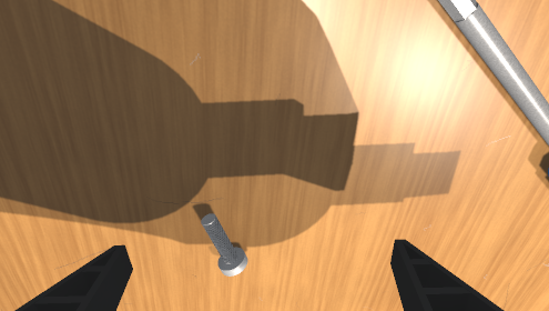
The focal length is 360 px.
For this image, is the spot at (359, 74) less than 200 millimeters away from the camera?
yep
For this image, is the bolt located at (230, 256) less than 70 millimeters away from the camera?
nope
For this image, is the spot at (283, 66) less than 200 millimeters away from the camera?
yep
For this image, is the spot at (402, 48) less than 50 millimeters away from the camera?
nope
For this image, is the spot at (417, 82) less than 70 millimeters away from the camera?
nope
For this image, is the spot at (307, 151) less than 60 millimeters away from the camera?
nope
